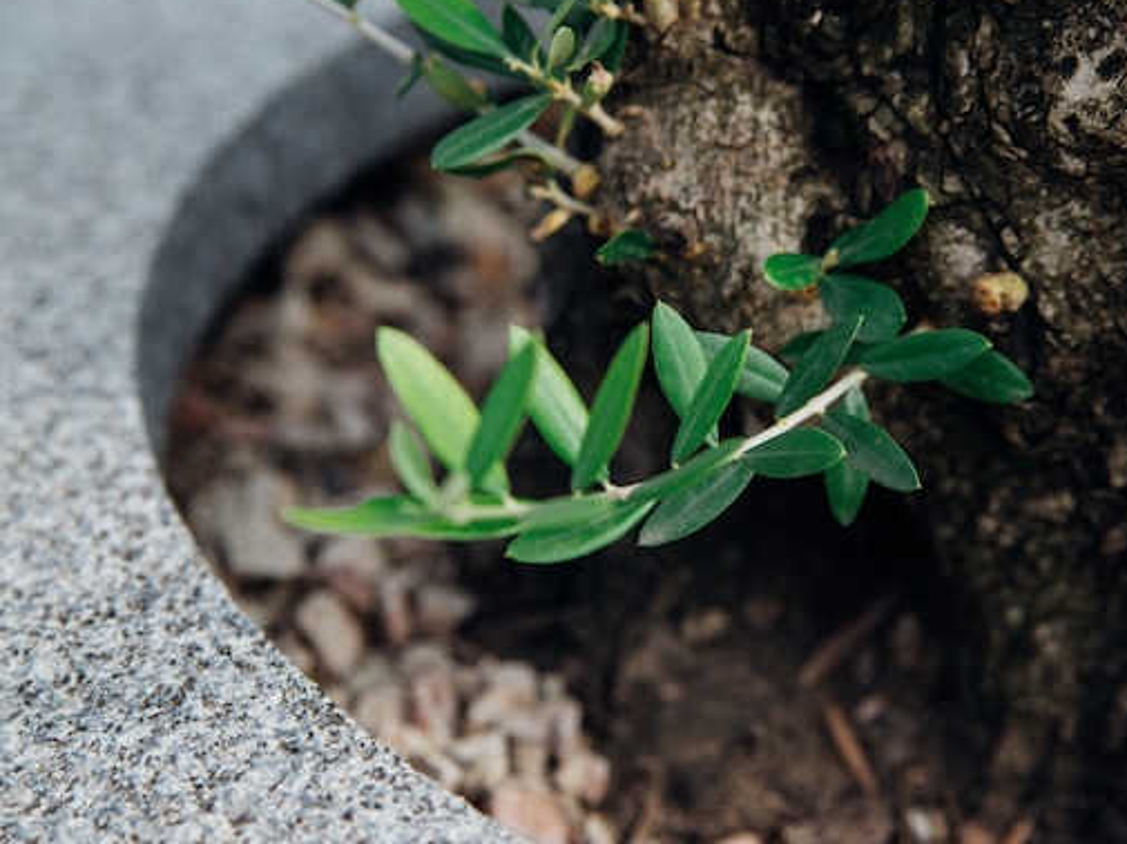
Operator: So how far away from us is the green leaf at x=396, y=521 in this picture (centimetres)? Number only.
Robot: 39
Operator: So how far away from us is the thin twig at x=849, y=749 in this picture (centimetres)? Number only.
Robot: 59
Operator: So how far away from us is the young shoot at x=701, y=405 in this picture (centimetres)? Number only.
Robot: 42
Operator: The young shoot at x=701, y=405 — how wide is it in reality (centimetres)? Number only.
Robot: 4
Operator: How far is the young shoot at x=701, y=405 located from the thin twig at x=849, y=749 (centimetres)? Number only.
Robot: 21
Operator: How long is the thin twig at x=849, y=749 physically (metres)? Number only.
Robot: 0.03
